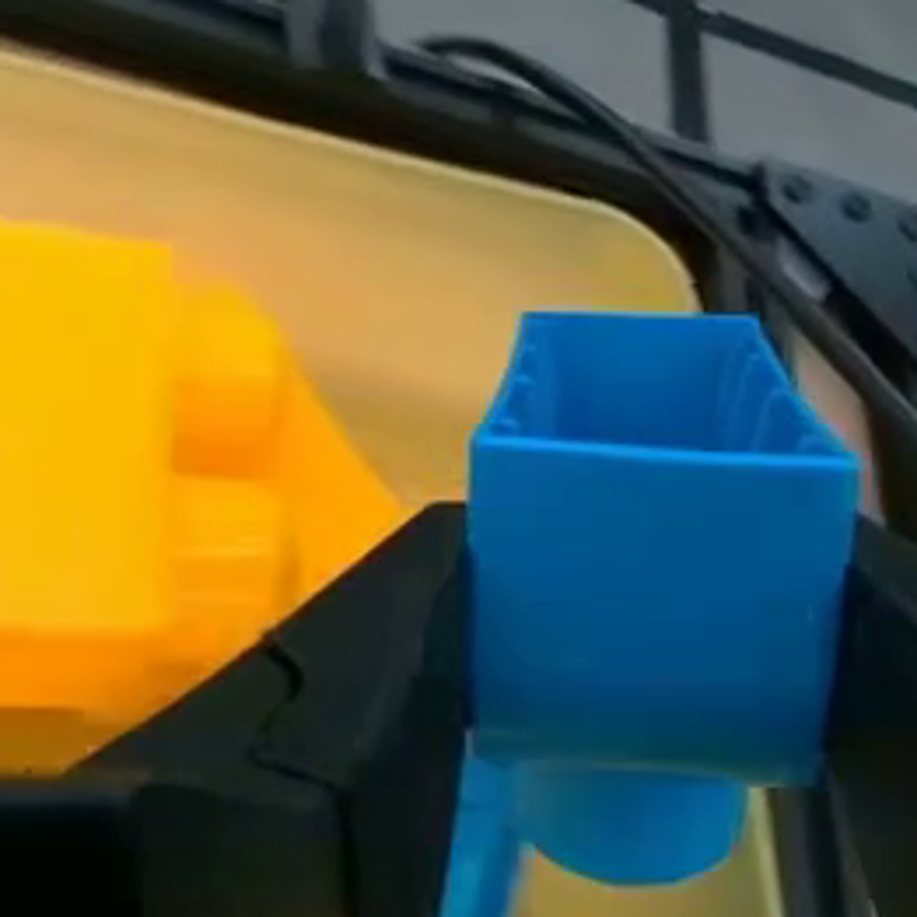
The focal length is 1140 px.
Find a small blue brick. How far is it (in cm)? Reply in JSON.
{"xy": [659, 551], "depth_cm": 9.1}
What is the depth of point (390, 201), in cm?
20.5
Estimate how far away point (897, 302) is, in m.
0.315
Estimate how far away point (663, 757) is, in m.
0.096
